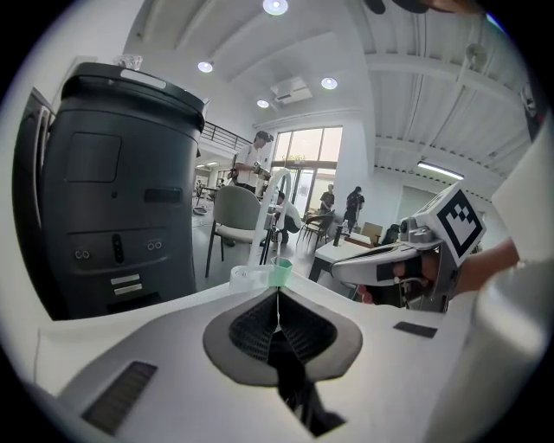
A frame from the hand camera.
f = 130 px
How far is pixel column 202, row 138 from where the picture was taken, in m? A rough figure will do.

I'd estimate 4.4 m.

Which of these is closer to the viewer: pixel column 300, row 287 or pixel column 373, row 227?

Pixel column 300, row 287, I think.

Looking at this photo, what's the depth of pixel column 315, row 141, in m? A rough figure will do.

Approximately 4.9 m.

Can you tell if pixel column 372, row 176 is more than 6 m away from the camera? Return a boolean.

false

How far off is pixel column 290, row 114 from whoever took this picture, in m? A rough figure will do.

Somewhere near 4.7 m.

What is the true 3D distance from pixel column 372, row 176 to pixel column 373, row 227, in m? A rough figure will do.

It comes to 1.7 m.

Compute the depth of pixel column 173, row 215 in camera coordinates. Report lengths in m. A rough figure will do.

0.4 m, roughly.

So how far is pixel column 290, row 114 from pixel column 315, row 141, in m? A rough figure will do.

It's about 1.6 m.

